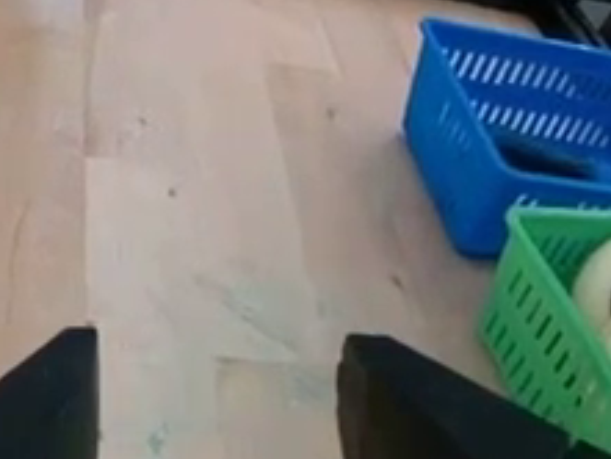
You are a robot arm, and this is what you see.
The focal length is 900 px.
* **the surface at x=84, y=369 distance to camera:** 91 mm
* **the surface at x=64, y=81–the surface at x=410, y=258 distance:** 173 mm
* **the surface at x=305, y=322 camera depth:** 351 mm
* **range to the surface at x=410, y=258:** 401 mm
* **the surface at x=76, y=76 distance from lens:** 407 mm
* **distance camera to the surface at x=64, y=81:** 401 mm
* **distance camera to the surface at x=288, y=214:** 392 mm
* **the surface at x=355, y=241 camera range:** 396 mm
